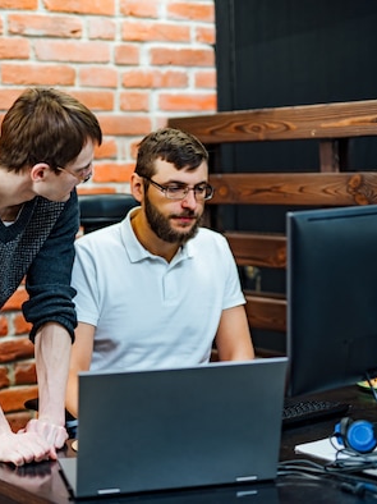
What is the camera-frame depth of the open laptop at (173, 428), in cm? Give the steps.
Opposite edges: (58, 461), (280, 443)
True size parallel to the image plane ≈ 37.0 cm
Size in pixels = √((280 - 58)² + (461 - 443)²) = 223 px
Focal length ≈ 1060 px
Depth = focal length · true size / size in pixels = 1060 · 37.0 / 223 = 175.9 cm
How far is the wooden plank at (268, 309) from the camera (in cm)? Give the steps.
Opposite edges: (246, 312), (286, 312)
True size parallel to the image plane ≈ 13.3 cm
Size in pixels = 286 - 246 = 40 px
Depth = focal length · true size / size in pixels = 1060 · 13.3 / 40 = 352.4 cm
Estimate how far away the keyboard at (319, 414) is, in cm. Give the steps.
Opposite edges: (282, 417), (348, 404)
True size parallel to the image plane ≈ 14.4 cm
Size in pixels = √((348 - 282)² + (417 - 404)²) = 67 px
Depth = focal length · true size / size in pixels = 1060 · 14.4 / 67 = 227.8 cm
